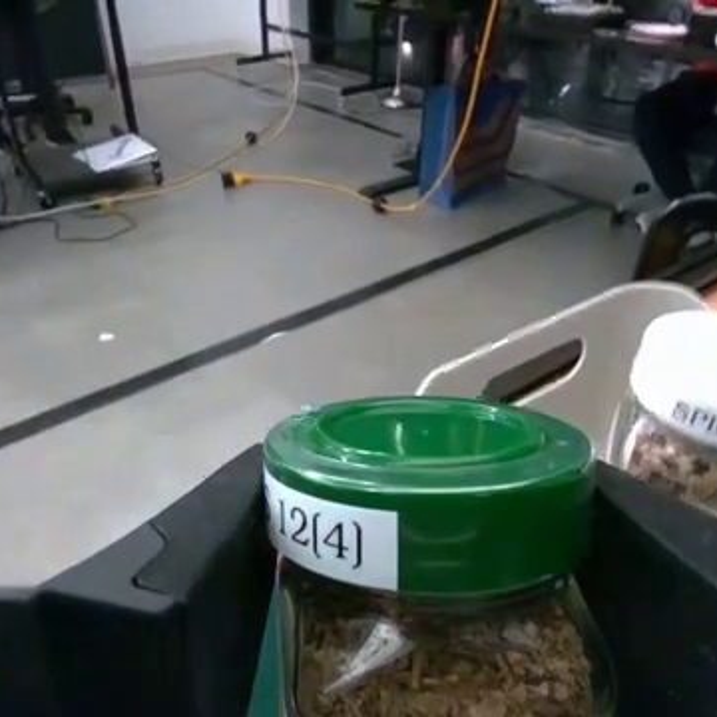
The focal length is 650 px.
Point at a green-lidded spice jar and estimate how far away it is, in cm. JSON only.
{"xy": [433, 488], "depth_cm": 7.3}
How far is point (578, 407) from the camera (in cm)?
26.7
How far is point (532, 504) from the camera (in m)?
0.075
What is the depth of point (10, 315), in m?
2.014
